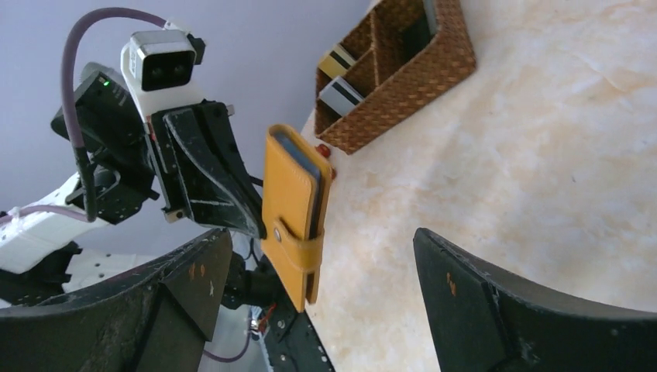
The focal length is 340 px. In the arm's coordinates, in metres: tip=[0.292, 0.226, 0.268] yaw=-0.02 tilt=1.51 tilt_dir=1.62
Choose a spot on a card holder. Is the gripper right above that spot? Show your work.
Card holder: at (297, 168)
Where the gripper would land: (550, 322)
Offset right in the picture ≈ -0.014 m
Offset up in the picture ≈ 0.043 m
Picture right, in the arm's axes = (cos(yaw), sin(yaw)) = (cos(-0.02), sin(-0.02)) = (1.000, -0.020)
Picture up, in the arm's axes = (-sin(yaw), cos(yaw)) = (0.020, 1.000)
Move = offset right × picture right + offset up × picture up = -0.014 × (1.000, -0.020) + 0.043 × (0.020, 1.000) = (-0.013, 0.043) m
New position = tip + move = (0.292, 0.226) + (-0.013, 0.043) = (0.279, 0.269) m
Distance to move = √((-0.013)² + 0.043²) = 0.045 m
Lined up (within 0.02 m)? 0.045 ≥ 0.02, so no
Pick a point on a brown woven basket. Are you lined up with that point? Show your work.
Brown woven basket: at (397, 85)
Where the gripper would land: (550, 322)
Offset right in the picture ≈ -0.059 m
Offset up in the picture ≈ 0.311 m
Picture right, in the arm's axes = (cos(yaw), sin(yaw)) = (cos(-0.02), sin(-0.02)) = (1.000, -0.020)
Picture up, in the arm's axes = (-sin(yaw), cos(yaw)) = (0.020, 1.000)
Move = offset right × picture right + offset up × picture up = -0.059 × (1.000, -0.020) + 0.311 × (0.020, 1.000) = (-0.053, 0.312) m
New position = tip + move = (0.292, 0.226) + (-0.053, 0.312) = (0.239, 0.538) m
Distance to move = √((-0.053)² + 0.312²) = 0.316 m
Lined up (within 0.02 m)? 0.316 ≥ 0.02, so no
